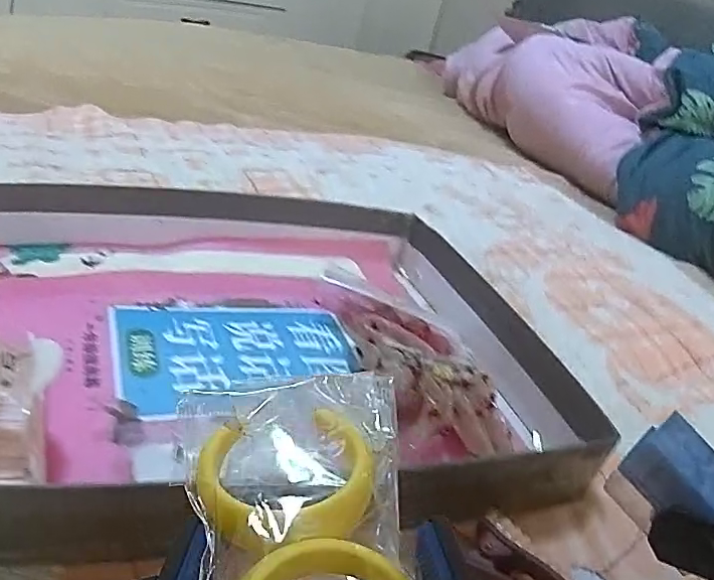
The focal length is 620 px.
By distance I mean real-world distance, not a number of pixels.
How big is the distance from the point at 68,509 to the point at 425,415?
147 mm

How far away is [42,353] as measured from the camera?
19.8 centimetres

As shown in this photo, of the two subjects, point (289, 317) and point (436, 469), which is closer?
point (436, 469)

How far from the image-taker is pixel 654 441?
16.8 centimetres

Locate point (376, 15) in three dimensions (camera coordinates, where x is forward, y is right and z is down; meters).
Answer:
(2.795, 0.111, -1.330)

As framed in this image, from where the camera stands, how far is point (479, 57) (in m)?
1.309

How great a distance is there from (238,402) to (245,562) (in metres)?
0.042

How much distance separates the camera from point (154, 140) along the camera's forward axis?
519 mm

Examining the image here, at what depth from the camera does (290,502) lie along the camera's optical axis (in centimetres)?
11.0

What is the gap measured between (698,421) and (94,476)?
1.184 ft

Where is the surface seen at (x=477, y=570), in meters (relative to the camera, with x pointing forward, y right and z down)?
(0.095, 0.021, 0.046)

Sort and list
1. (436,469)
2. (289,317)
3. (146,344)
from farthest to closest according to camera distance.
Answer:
(289,317) > (146,344) > (436,469)

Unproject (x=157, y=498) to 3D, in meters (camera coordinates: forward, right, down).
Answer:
(0.164, -0.057, 0.059)

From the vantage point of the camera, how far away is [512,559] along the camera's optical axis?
19.2 centimetres

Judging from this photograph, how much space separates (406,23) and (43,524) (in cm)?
307.8

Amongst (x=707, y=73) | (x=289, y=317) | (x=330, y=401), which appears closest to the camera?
(x=330, y=401)

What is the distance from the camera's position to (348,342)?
325mm

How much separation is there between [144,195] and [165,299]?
75 millimetres

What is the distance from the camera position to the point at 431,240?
0.408 metres

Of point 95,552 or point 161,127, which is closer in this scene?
point 95,552

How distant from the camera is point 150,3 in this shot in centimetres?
234.8

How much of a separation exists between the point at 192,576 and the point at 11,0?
8.893ft

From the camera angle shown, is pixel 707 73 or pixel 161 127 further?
pixel 707 73
